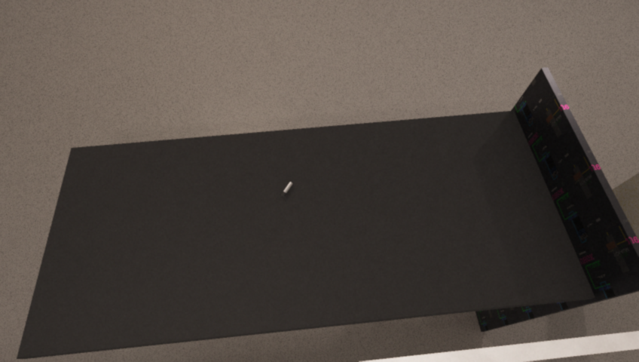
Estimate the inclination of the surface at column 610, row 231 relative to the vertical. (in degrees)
0

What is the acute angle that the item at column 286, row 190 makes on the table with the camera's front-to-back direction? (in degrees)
32

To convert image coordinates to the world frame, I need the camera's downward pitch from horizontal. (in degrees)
62

